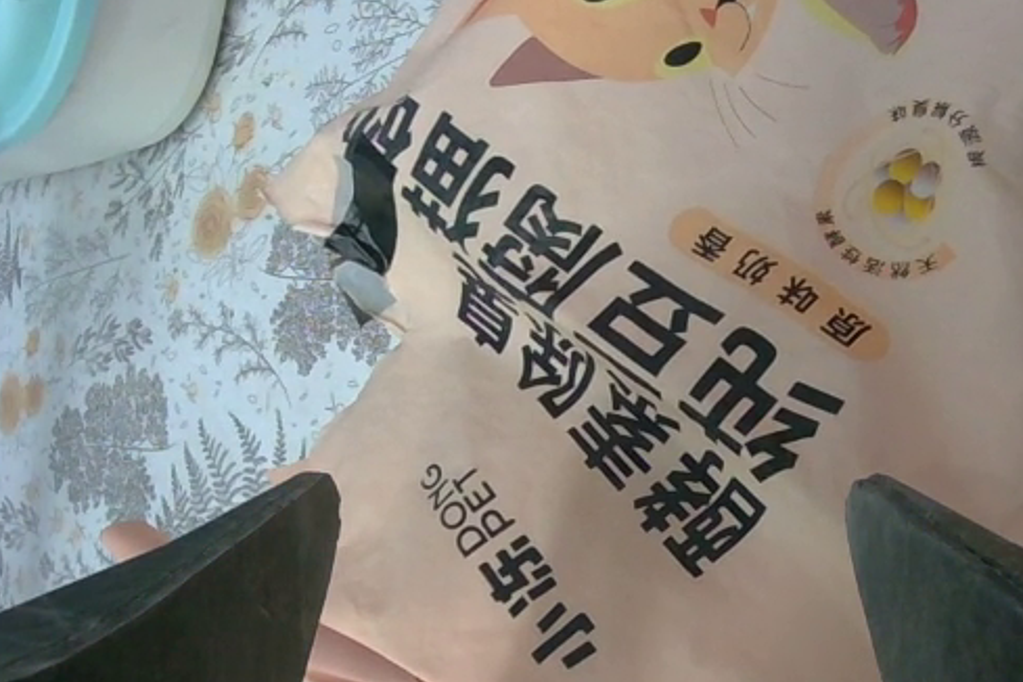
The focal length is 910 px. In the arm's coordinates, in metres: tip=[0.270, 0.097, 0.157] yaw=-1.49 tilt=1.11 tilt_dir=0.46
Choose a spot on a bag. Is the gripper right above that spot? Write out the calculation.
Bag: pixel (819, 132)
Spot straight below the gripper: (731, 487)
Gap right in the image ≈ 0.014 m
Gap up in the image ≈ 0.077 m
Image right, in the arm's axes = (cos(yaw), sin(yaw)) = (cos(-1.49), sin(-1.49)) = (0.081, -0.997)
Image up, in the arm's axes = (-sin(yaw), cos(yaw)) = (0.997, 0.081)
Move = gap right × image right + gap up × image up = 0.014 × (0.081, -0.997) + 0.077 × (0.997, 0.081) = (0.078, -0.008) m
Goal = tip + move = (0.270, 0.097) + (0.078, -0.008) = (0.348, 0.089) m
Distance to move = √(0.078² + (-0.008)²) = 0.078 m
Lined up (within 0.02 m)? 0.078 ≥ 0.02, so no
